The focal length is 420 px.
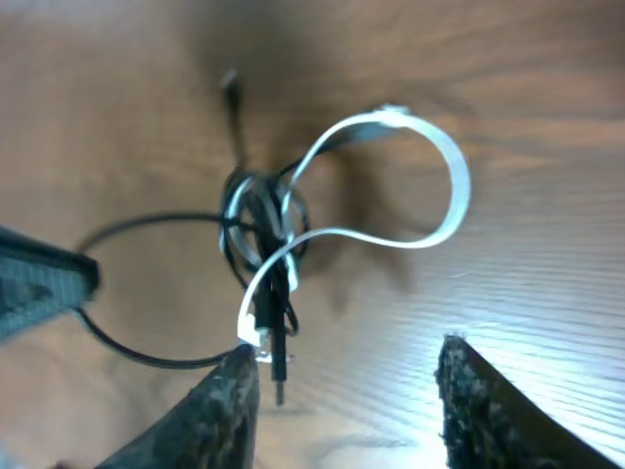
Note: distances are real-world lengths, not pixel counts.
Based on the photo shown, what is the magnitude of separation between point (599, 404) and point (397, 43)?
235mm

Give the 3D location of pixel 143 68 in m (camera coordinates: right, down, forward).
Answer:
(-0.167, -0.165, 0.429)

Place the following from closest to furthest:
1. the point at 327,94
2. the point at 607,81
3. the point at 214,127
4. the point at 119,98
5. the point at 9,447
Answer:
1. the point at 607,81
2. the point at 327,94
3. the point at 214,127
4. the point at 119,98
5. the point at 9,447

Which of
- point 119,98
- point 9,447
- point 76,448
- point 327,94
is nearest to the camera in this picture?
point 327,94

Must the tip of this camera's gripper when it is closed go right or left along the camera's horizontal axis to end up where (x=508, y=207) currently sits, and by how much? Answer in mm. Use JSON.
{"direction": "right", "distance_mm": 104}

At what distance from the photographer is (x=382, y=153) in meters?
0.274

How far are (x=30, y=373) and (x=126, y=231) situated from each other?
34.6 centimetres

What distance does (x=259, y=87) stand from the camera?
33.7 centimetres

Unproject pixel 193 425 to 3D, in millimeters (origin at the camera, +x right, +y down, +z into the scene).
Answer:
(-19, 31, 70)

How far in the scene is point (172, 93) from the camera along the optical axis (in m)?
0.404

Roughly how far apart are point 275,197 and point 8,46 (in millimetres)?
590

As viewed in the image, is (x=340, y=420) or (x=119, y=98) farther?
(x=119, y=98)

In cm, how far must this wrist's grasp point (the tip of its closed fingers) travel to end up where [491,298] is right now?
17.2

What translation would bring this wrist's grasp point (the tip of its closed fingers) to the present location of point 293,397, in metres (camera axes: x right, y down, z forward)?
(-0.020, 0.093, 0.237)

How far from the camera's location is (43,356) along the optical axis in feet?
1.998

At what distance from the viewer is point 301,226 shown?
317mm

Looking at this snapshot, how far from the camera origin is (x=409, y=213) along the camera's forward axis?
0.265 m

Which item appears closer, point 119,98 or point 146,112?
point 146,112

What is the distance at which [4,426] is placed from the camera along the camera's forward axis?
0.718m

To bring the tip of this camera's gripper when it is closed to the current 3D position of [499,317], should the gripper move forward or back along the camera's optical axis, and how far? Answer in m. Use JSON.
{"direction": "forward", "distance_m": 0.140}

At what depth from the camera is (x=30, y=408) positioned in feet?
2.125

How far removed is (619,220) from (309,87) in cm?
21.3

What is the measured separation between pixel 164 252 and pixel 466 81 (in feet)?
1.038

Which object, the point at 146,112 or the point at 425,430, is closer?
the point at 425,430

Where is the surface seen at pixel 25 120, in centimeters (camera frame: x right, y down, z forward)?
(-39.6, -15.8, 60.6)

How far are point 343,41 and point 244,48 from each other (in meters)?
0.097

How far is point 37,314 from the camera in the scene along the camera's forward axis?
0.184 m
